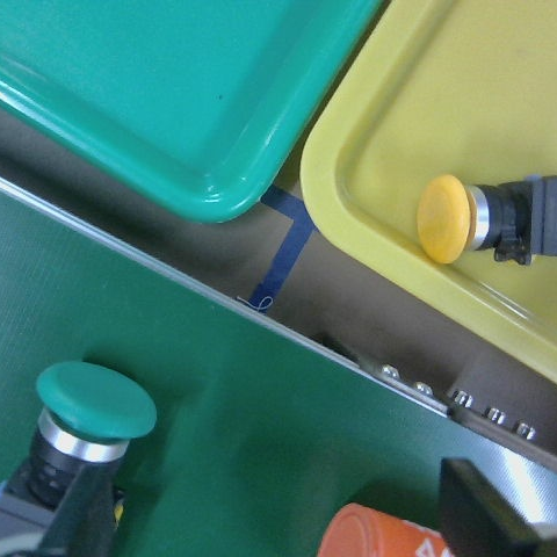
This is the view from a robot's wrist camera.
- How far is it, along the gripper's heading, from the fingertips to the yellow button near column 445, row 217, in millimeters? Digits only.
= 76
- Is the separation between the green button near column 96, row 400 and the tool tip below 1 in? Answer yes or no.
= no
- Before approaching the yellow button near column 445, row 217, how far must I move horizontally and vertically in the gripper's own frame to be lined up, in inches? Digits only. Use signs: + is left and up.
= (-3.1, 3.0)
